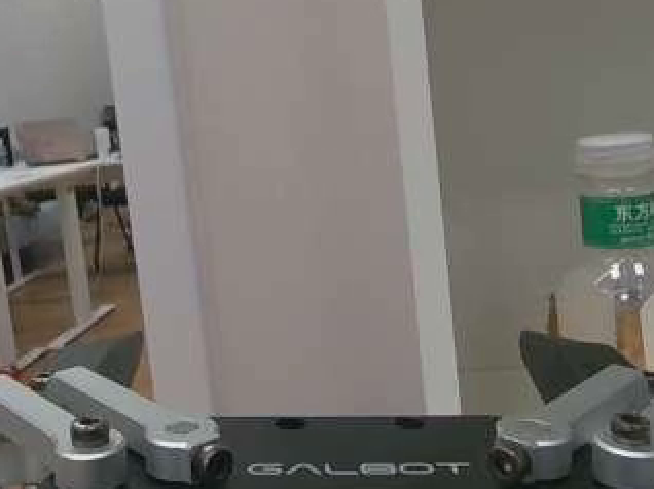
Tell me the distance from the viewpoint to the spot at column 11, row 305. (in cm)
about 416.5 centimeters
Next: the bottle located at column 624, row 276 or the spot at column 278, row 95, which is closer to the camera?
the bottle located at column 624, row 276
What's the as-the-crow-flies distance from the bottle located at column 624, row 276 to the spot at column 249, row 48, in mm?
about 365 millimeters
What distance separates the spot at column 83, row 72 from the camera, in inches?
about 258.3 inches
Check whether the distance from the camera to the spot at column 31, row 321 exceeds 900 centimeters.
no
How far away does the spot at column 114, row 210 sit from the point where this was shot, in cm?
about 557.4 centimeters
